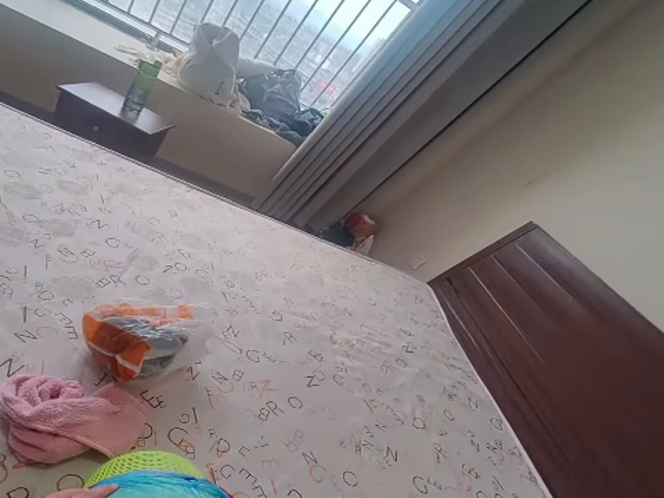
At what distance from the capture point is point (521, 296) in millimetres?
1807

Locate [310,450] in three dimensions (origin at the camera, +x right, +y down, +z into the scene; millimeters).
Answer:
(-30, 557, 833)

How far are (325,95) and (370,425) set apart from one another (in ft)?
8.055

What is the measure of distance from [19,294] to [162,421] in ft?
1.463

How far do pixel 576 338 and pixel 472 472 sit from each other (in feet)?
2.246

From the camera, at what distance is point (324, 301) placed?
1.468m

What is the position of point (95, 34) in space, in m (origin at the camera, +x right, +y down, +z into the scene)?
(-1.126, -1.335, 2.153)

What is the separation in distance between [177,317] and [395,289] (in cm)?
126.8

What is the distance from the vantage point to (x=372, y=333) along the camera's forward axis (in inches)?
57.74

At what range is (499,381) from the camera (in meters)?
1.602

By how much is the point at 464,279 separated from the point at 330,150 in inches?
42.05

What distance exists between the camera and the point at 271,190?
2453mm

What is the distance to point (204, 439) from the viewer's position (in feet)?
2.275

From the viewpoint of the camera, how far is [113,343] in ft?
2.122

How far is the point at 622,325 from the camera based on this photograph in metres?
1.500

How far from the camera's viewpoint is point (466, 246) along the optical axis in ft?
7.953

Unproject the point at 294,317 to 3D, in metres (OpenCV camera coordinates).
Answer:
(-0.104, 0.266, 1.269)
